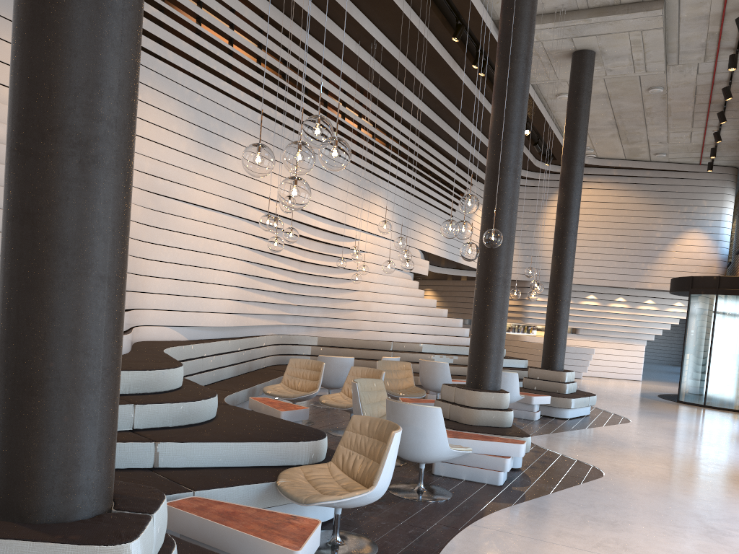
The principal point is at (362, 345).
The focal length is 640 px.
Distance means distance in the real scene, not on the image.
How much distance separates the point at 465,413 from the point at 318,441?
2.64 m

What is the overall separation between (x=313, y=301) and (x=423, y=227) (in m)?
3.99

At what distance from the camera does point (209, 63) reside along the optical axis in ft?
24.5

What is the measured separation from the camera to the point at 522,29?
21.5 feet

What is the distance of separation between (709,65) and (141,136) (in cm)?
970

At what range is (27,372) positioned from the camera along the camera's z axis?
1915 millimetres

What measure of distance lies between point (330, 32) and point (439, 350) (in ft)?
19.3

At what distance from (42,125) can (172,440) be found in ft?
7.85

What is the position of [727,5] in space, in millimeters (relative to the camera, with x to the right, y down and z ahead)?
(5137, -4793, 8956)

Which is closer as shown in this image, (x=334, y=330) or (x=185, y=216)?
(x=185, y=216)

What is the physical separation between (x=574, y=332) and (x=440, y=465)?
15079mm

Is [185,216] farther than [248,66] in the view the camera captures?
No

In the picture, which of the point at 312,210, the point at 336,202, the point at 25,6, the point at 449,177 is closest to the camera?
the point at 25,6

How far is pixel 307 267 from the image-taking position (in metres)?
10.6

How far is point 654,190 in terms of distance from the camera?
17.6 meters

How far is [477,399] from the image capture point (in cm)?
658

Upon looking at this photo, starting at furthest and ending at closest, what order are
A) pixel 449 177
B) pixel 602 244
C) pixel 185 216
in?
pixel 602 244
pixel 449 177
pixel 185 216

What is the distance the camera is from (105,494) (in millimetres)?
2095

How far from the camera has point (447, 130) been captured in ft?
45.0

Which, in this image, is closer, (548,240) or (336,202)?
(336,202)

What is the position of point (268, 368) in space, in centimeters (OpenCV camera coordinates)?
(-153, 38, 1034)

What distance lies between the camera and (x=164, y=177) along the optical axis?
700cm

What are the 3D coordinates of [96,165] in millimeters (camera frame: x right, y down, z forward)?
(-810, -550, 1939)
